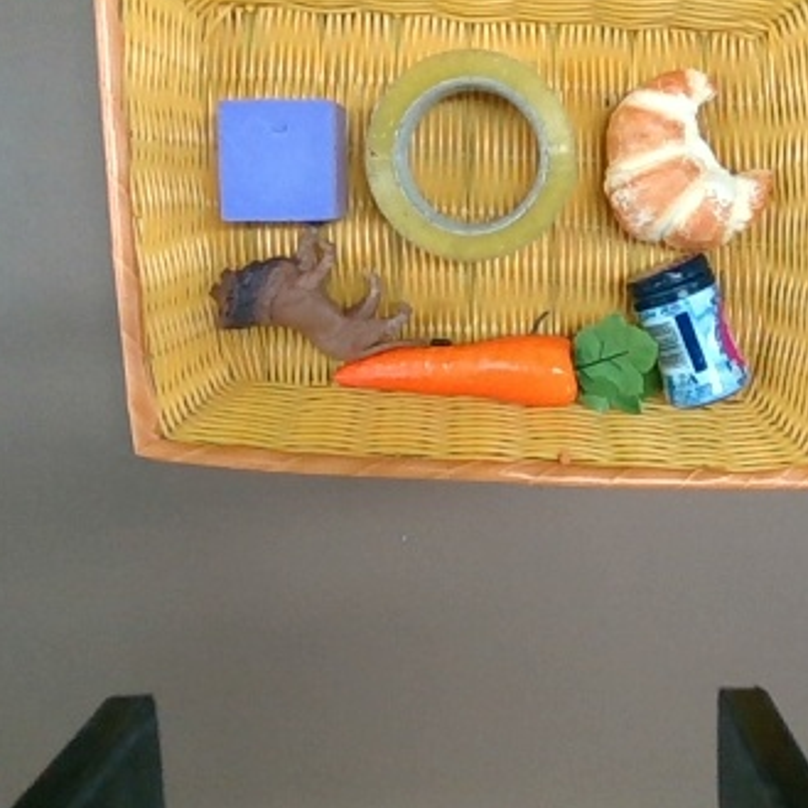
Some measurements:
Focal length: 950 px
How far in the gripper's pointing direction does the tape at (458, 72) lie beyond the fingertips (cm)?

Around 36.0 cm

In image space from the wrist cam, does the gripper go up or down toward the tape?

Up

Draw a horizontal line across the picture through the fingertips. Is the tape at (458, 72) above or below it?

Above

